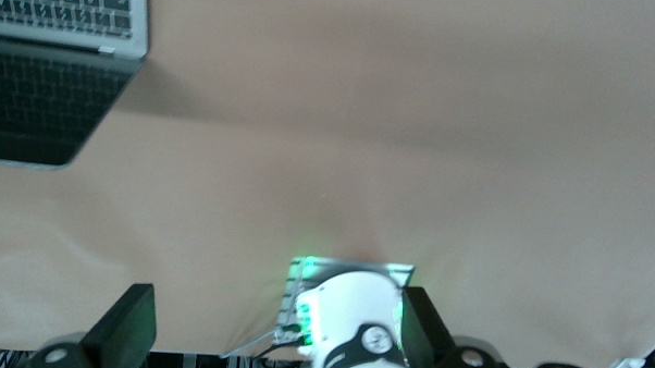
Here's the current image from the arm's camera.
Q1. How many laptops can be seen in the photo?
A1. One

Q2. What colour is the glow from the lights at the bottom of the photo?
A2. Green

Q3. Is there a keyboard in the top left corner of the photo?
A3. Yes, a keyboard is partly visible in the top left corner.

Q4. how much further does the gripper need to advance to be level with the laptop seen at 45,0
In centimeters, please. Just the number.
A4. 27.2

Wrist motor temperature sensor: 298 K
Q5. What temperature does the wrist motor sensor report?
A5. 298 K

